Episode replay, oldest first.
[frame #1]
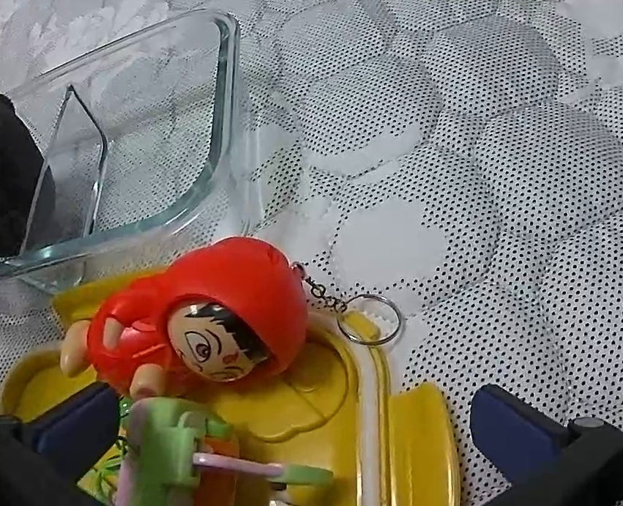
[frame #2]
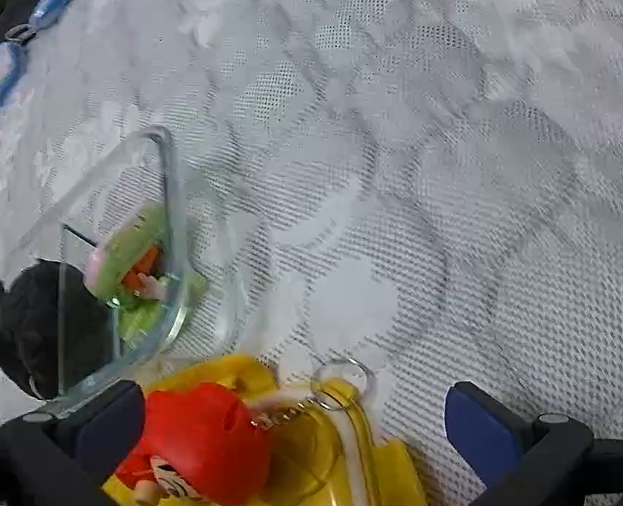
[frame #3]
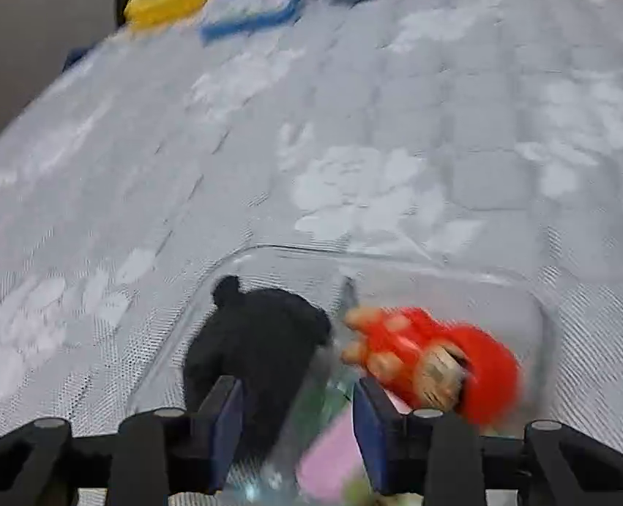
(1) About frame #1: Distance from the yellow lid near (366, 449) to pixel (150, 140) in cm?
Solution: roughly 21.8 cm
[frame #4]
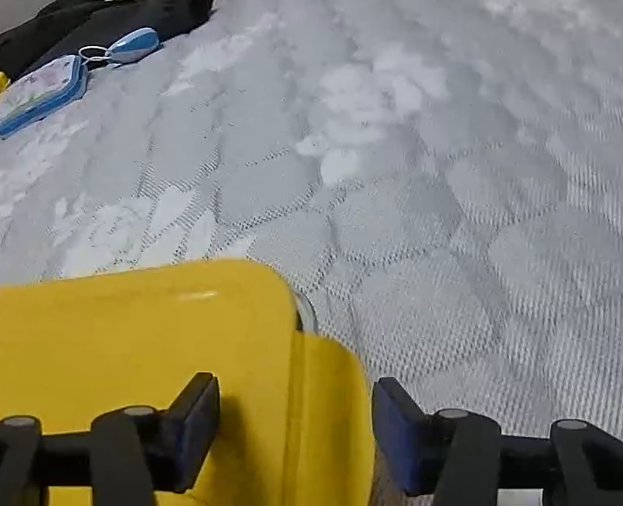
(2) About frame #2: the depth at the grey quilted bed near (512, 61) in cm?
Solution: Depth: 22.6 cm.
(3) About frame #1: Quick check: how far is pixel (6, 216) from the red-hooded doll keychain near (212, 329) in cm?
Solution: The distance is about 14.2 cm.
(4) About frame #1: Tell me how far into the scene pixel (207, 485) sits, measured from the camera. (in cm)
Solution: The camera is 15.2 cm from pixel (207, 485).
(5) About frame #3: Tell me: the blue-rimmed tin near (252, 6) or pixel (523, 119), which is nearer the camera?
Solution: Pixel (523, 119) is the nearer one.
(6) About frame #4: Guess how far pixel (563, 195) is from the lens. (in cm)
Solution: Its depth is about 27.1 cm.
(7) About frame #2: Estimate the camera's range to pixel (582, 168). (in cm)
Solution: 18.9 cm or so.
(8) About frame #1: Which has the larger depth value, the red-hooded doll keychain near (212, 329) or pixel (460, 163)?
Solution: Pixel (460, 163).
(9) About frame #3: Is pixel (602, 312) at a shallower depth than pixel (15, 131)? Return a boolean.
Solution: True
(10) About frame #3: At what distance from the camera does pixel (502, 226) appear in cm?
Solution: 35.5 cm, roughly.
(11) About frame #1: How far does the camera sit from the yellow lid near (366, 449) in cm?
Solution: The depth is 17.1 cm.
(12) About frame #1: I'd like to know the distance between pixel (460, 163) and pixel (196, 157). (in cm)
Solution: 13.8 cm
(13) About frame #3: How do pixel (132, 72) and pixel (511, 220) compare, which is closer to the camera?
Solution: Pixel (511, 220) is closer.
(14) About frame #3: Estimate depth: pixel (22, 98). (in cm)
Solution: 173.3 cm or so.
